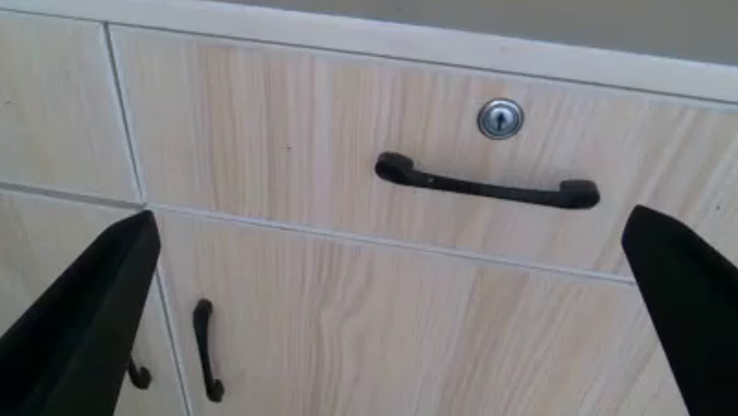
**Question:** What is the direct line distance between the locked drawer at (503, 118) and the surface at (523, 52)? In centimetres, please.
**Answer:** 3.6

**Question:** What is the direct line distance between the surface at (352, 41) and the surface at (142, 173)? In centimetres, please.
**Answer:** 15.7

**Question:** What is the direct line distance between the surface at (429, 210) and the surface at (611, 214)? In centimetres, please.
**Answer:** 10.3

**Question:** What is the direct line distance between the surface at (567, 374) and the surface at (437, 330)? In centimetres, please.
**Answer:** 10.5

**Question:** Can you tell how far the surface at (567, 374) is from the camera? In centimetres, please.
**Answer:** 43.5

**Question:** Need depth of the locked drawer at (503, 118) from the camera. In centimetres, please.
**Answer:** 31.6

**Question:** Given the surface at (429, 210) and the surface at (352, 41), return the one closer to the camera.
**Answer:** surface at (352, 41)

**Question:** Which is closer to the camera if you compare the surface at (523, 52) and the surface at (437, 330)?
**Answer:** surface at (523, 52)

